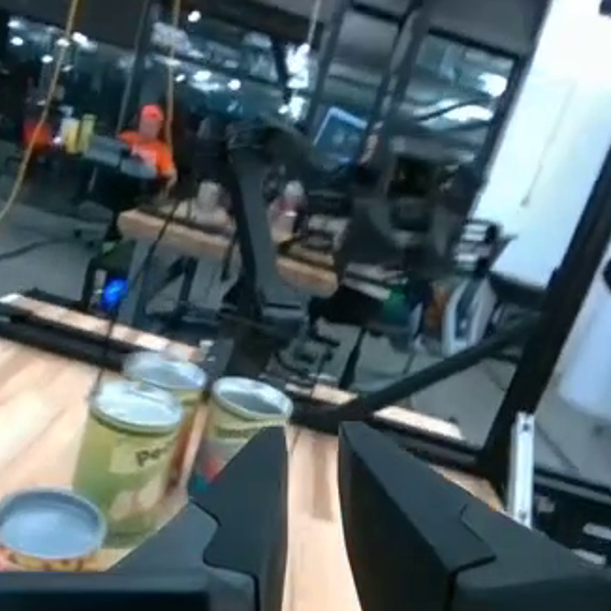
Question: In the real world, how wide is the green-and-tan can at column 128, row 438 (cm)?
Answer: That'd be about 6.1 cm.

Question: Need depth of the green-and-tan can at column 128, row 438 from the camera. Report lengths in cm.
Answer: 40.0 cm, roughly.

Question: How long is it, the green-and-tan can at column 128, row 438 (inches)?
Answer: 4.2 in end to end.

